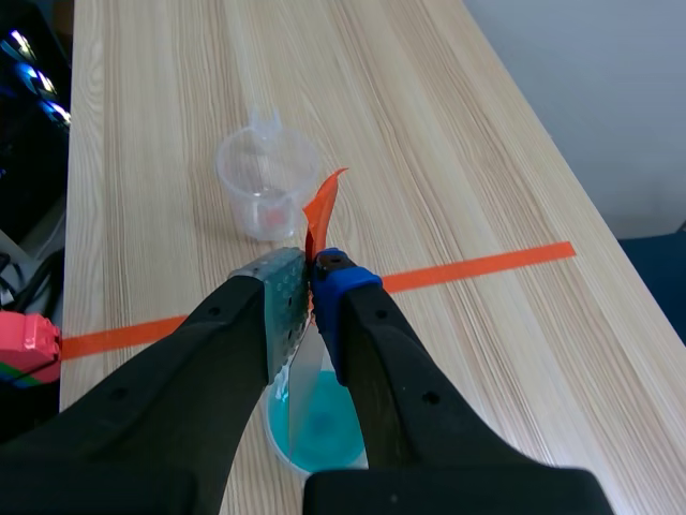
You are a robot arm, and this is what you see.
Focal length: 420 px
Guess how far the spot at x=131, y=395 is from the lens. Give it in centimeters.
6.4 cm

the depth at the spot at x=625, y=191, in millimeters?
1064 mm

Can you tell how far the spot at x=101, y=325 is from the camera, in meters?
0.379 m

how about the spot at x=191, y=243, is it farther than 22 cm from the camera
Yes

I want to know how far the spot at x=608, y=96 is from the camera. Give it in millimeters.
869 mm

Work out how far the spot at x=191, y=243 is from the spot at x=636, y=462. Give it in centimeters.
47.0 cm

